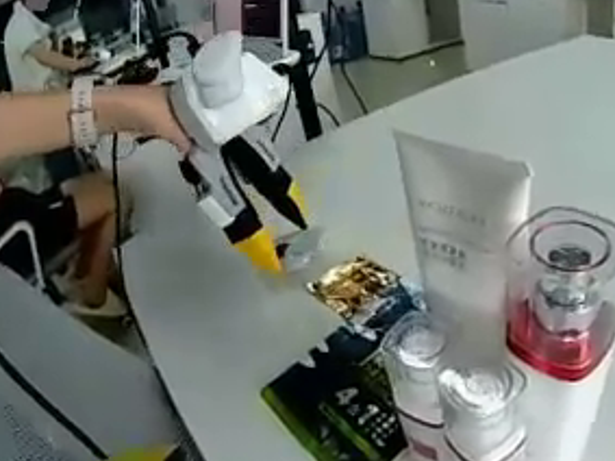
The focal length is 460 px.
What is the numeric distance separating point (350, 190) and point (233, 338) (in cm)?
23.5

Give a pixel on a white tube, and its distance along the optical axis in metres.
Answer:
[461, 231], 0.165 metres

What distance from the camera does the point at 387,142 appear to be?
0.620 meters

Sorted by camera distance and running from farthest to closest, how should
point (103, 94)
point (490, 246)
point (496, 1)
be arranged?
point (496, 1) → point (103, 94) → point (490, 246)

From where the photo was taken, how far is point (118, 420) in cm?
29.8

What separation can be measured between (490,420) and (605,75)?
0.804 meters

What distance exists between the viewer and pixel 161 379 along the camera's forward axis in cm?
37.0

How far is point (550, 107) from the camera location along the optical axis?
600 millimetres

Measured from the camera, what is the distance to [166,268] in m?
0.508

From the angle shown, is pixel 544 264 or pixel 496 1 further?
pixel 496 1

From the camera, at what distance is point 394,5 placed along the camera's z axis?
3292 mm

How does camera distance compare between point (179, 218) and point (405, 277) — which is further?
point (179, 218)

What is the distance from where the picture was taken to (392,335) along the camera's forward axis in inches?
7.13

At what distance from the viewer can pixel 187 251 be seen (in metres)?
0.523

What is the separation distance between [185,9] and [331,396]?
15.854ft

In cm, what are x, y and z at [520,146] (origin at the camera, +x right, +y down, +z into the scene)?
(25.9, -10.7, 51.7)

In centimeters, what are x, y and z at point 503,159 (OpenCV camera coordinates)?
(6.4, -2.4, 14.1)

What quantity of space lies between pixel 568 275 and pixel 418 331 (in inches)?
2.77

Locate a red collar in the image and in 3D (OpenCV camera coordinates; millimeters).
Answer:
[561,335], at (85, 37, 135)
